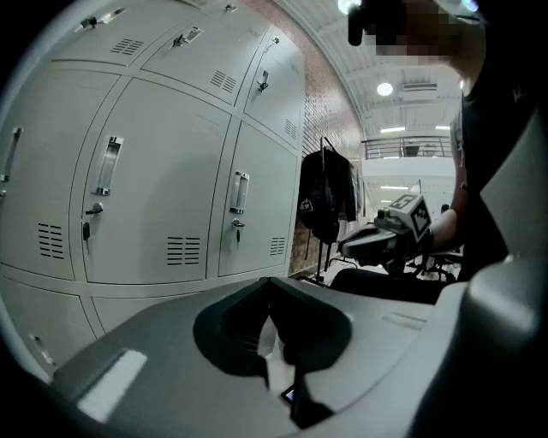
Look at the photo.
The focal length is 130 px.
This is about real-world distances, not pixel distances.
* **Euclidean distance the point at <181, 254> to the point at <202, 109>:** 35.4cm
* **depth at the point at <219, 199>:** 30.0cm
* **the point at <186, 219> camera range:** 24.8cm
* **the point at <181, 254> depth from viewpoint:** 24.2cm
* **the point at <191, 130> camera range:** 23.2cm
* **the point at <158, 170> → the point at <201, 192> length:** 10.2cm
* **camera-to-point at <158, 170> distance:** 19.9cm
* **straight-line distance the point at <186, 219> to the point at <191, 130>:** 20.5cm
